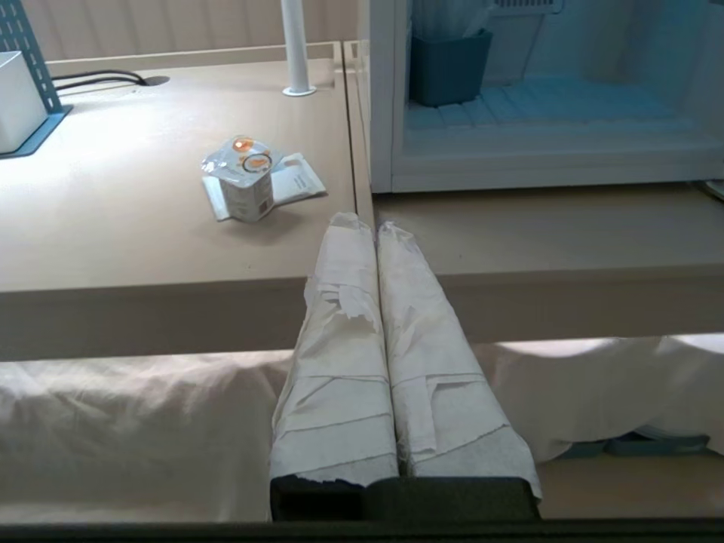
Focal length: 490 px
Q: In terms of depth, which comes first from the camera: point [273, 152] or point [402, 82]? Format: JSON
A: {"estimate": "point [402, 82]"}
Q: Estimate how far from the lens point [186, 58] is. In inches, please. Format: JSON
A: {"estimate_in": 37.4}
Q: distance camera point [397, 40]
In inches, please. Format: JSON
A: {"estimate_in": 16.5}
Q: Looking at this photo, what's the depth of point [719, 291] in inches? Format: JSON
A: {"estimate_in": 18.6}
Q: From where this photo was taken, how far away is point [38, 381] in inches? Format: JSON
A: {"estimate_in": 29.0}
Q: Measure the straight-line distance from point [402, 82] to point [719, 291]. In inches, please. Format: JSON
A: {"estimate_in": 13.8}
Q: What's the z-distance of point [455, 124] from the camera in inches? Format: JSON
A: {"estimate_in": 21.6}
